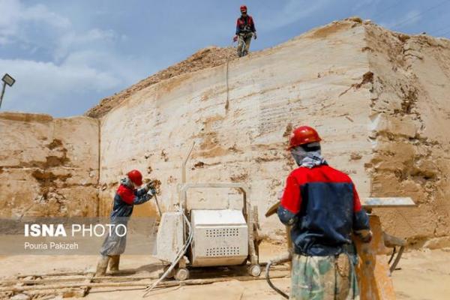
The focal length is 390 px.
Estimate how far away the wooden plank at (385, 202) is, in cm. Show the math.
Endpoints: (362, 202), (414, 202)
Real span ≈ 35.1 cm
Span in the image = 414 - 362 = 52 px
Depth = focal length * real span / span in the image = 390 * 35.1 / 52 = 263.2 cm
